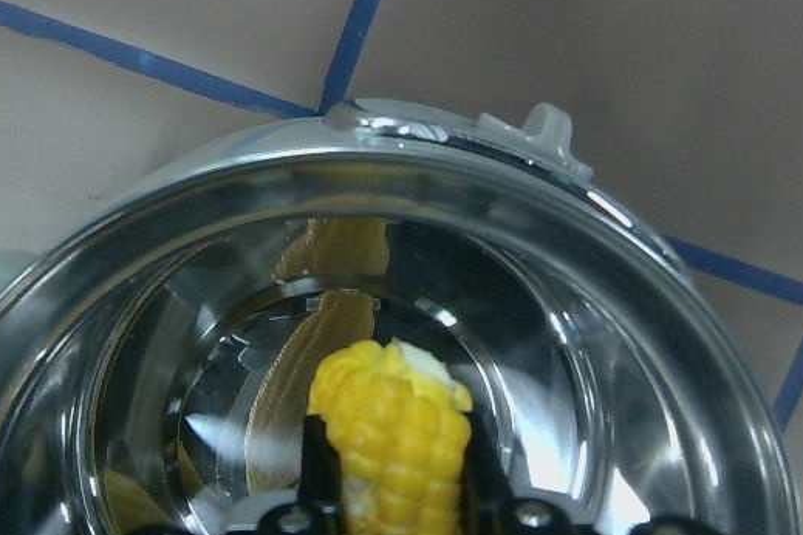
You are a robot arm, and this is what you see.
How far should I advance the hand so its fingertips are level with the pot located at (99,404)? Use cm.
approx. 8.1 cm

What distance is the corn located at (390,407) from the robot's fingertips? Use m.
approx. 0.016 m

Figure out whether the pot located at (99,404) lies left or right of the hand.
left

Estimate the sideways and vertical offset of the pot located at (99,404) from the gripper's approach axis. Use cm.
left 9.3 cm; down 2.1 cm

